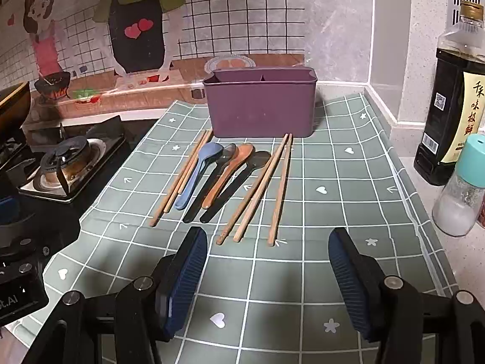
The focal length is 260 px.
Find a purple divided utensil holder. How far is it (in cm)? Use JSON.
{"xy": [255, 103], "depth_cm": 42.3}
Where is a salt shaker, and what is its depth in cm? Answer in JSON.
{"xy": [457, 206], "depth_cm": 23.9}
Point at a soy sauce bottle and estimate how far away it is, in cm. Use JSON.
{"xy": [467, 53], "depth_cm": 22.7}
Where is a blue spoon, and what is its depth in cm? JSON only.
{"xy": [208, 151], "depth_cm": 40.4}
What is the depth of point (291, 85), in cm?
40.0
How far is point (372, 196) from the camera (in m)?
0.325
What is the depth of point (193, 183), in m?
0.354
